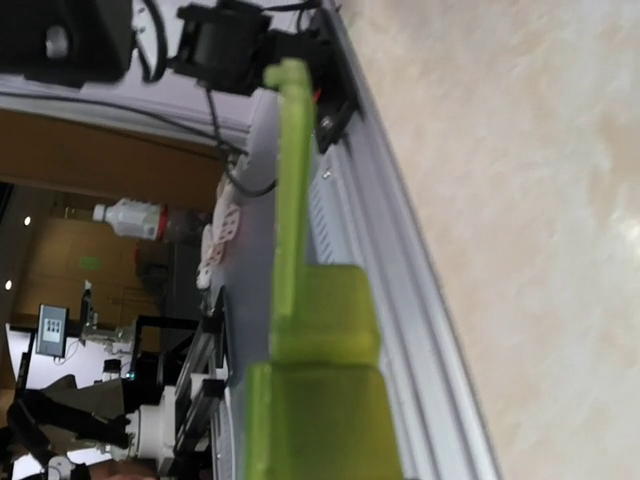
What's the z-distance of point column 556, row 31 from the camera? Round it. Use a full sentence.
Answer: The depth of point column 556, row 31 is 22 centimetres.
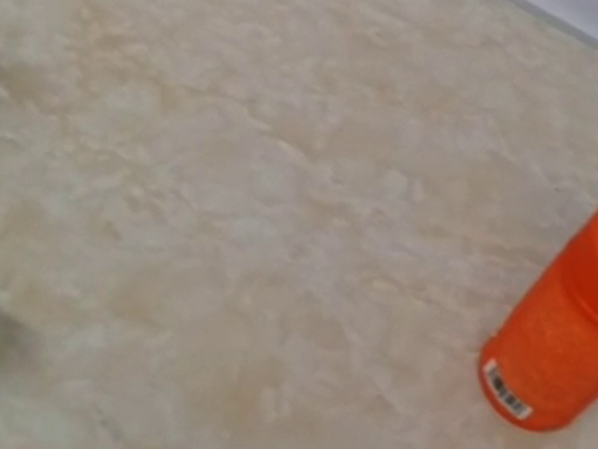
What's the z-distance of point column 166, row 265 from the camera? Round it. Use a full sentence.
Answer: The depth of point column 166, row 265 is 37 centimetres.
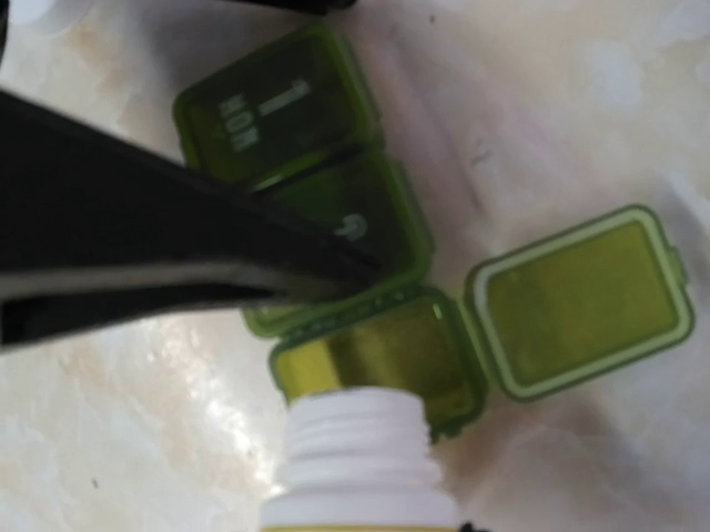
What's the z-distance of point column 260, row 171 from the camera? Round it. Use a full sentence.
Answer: The depth of point column 260, row 171 is 11 centimetres.
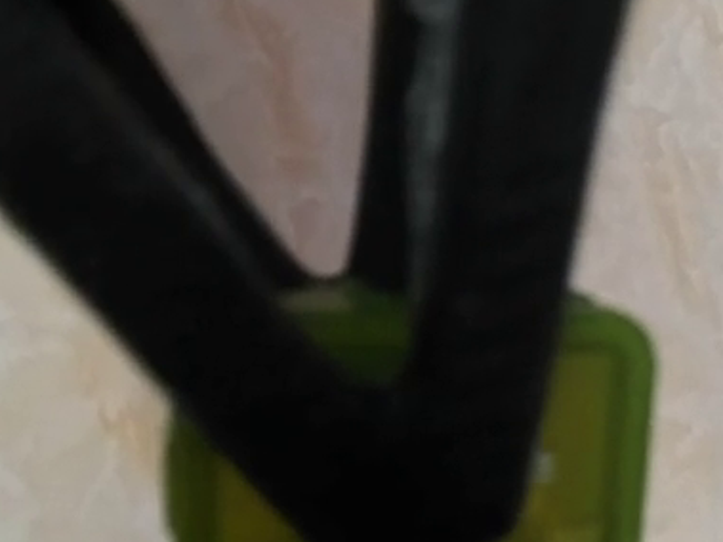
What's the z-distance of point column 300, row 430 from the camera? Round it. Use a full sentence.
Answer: The depth of point column 300, row 430 is 7 centimetres.
